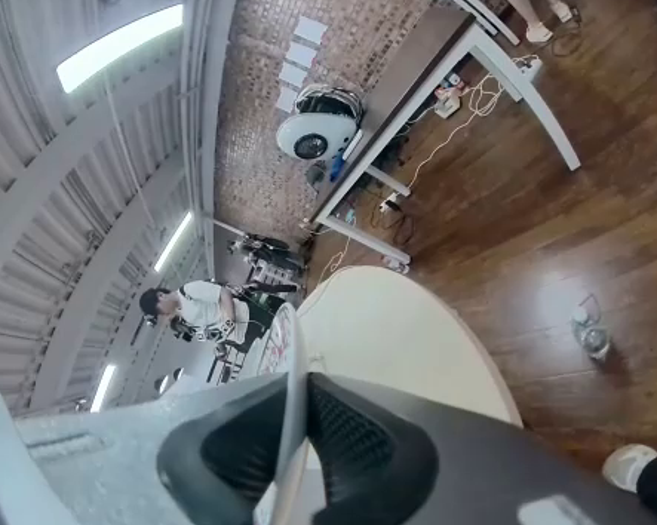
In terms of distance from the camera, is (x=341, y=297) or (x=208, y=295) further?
(x=208, y=295)

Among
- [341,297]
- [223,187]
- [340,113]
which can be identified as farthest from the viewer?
[223,187]

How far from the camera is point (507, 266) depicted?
0.85 metres

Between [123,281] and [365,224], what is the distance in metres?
3.78

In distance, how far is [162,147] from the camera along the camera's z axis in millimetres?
2497

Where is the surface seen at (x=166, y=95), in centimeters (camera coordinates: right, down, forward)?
(-197.1, -214.5, 201.2)

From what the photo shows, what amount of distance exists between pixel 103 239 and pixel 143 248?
1164 mm

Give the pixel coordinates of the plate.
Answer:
(281,337)

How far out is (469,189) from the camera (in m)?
1.21

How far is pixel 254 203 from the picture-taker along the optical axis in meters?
4.03

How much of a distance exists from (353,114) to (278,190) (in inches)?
109.42

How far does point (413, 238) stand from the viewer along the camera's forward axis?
157.0 cm

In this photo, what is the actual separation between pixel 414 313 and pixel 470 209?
1.18 metres

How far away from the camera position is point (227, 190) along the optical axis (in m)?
3.84

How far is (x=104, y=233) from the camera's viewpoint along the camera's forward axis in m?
1.98

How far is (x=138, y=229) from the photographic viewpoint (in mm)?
2251

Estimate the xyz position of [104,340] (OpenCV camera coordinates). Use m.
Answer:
(-3.684, 1.300, 2.540)
